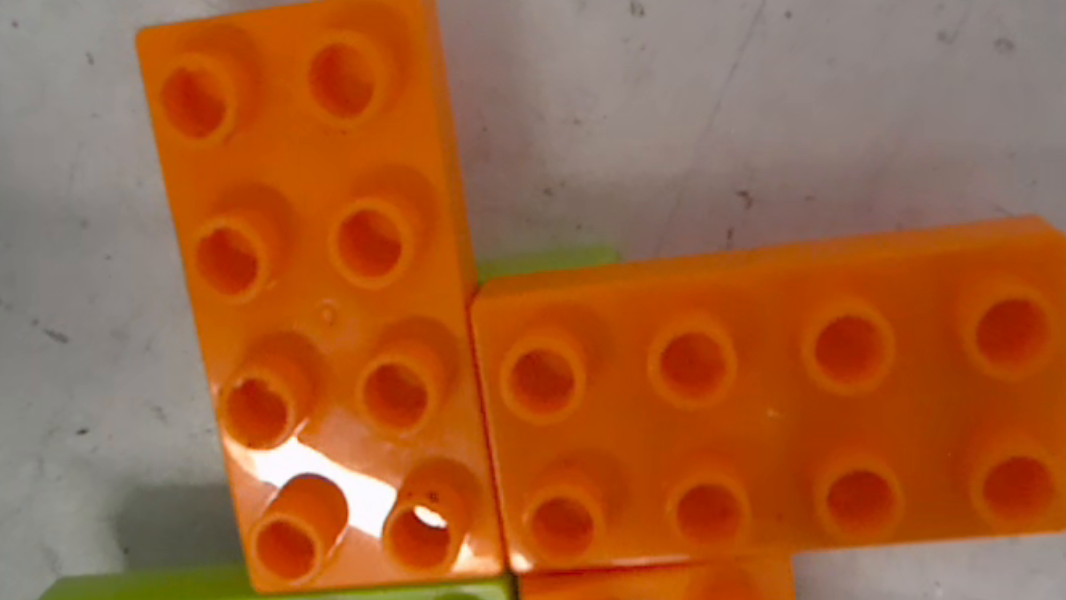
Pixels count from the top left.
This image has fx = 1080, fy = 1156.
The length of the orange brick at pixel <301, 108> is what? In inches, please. 2.4 inches.
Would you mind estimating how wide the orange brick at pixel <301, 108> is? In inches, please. 1.3 inches.
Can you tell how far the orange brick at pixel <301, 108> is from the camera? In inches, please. 4.5 inches.
